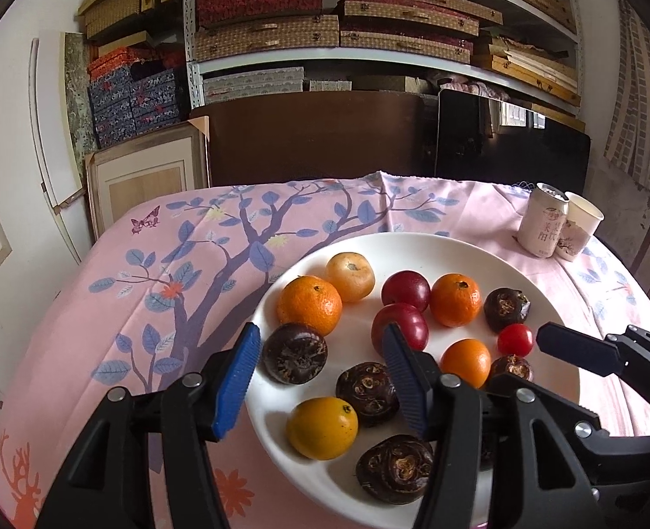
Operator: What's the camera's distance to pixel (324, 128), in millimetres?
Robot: 899 mm.
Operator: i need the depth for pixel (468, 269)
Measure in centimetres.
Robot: 24.1 cm.
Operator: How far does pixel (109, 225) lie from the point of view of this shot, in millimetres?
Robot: 910 mm.
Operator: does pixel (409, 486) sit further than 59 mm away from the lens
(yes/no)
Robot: Yes.
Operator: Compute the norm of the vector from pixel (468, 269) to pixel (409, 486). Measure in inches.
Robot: 8.2 in.
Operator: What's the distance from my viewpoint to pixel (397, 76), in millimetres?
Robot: 852 mm.
